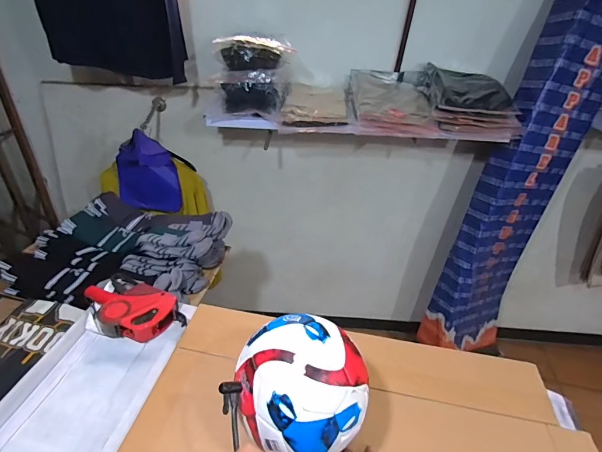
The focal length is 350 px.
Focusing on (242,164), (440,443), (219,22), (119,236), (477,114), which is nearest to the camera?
(440,443)

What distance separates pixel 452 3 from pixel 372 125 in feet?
2.183

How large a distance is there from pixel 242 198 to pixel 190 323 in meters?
1.073

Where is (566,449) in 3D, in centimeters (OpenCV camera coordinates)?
(45.0, 37.9, 60.8)

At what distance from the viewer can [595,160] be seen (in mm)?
1624

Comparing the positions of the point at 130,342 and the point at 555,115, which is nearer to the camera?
the point at 130,342

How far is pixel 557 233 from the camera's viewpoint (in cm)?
171.6

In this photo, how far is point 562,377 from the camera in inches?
73.11

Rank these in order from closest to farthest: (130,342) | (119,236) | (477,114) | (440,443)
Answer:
(440,443) → (130,342) → (119,236) → (477,114)

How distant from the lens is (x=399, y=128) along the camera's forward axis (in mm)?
1244

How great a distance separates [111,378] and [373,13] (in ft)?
5.204

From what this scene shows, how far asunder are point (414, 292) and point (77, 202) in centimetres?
190.9

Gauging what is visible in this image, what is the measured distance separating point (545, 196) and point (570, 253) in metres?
0.429

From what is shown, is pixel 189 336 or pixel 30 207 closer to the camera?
pixel 189 336

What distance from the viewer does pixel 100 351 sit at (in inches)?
28.55

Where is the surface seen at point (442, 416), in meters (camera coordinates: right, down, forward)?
(0.262, 0.354, 0.658)

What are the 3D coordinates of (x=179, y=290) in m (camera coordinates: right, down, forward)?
(-0.345, 0.182, 0.970)

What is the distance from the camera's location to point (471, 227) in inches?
58.66

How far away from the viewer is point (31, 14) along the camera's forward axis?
4.651 feet

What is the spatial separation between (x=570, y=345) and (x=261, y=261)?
5.716ft

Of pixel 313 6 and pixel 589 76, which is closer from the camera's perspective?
pixel 589 76

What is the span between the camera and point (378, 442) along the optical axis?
0.602m

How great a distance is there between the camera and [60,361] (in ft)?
2.273
